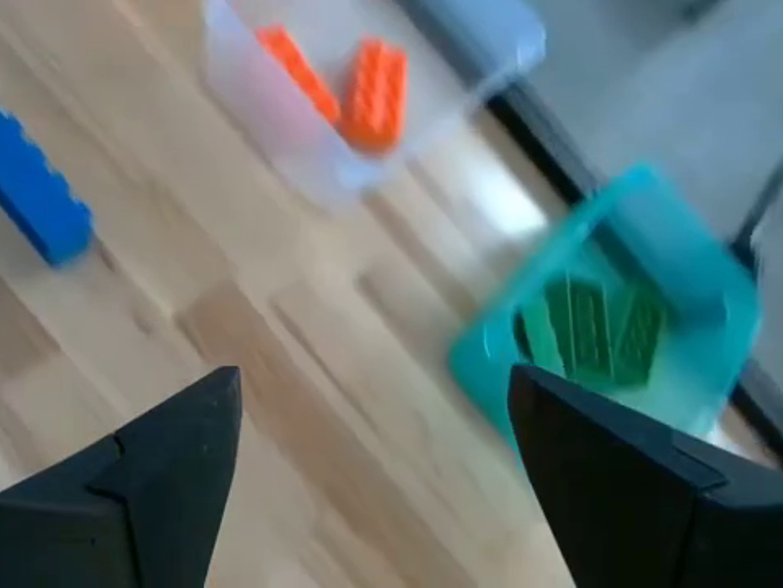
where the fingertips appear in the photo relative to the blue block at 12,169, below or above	Below
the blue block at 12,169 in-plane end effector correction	Left: 143mm; up: 28mm
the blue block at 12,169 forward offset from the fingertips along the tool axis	125mm
